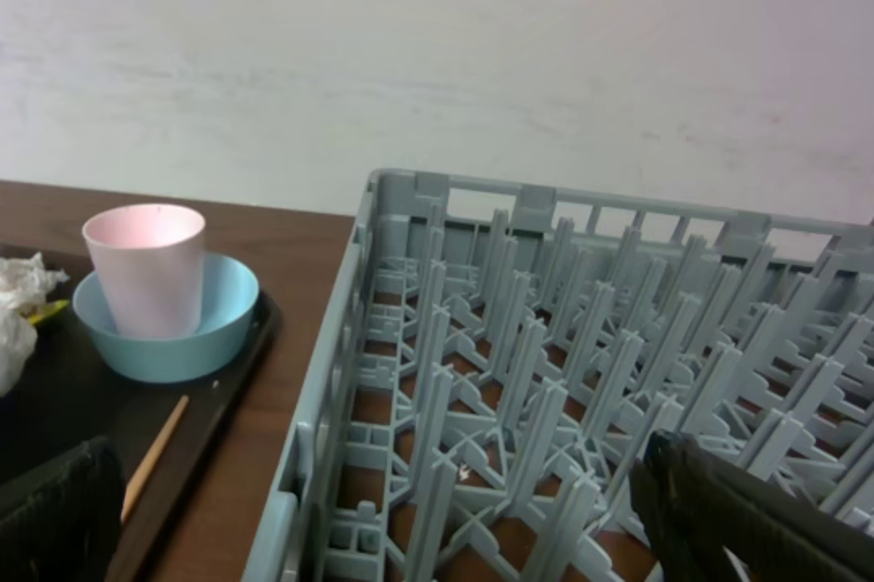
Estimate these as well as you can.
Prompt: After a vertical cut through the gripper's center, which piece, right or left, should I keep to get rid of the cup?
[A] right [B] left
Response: A

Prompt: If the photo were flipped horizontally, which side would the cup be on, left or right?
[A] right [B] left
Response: A

